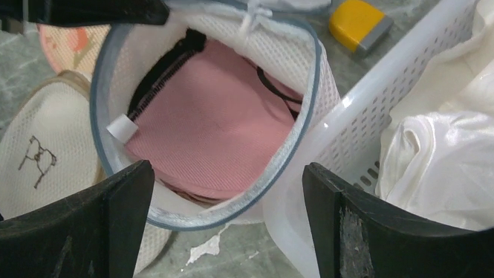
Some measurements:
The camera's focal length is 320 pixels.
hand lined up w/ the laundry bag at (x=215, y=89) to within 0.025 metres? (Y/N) N
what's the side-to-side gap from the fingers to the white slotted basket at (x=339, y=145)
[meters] For the white slotted basket at (x=339, y=145): 0.077 metres to the right.
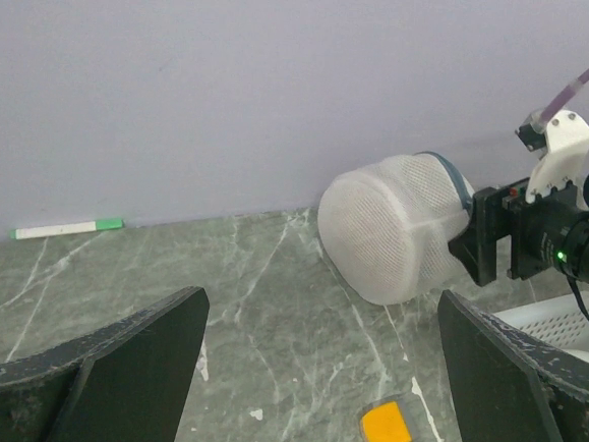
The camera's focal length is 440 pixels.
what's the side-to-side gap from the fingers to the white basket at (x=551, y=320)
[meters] For the white basket at (x=551, y=320): 0.234 metres to the right.
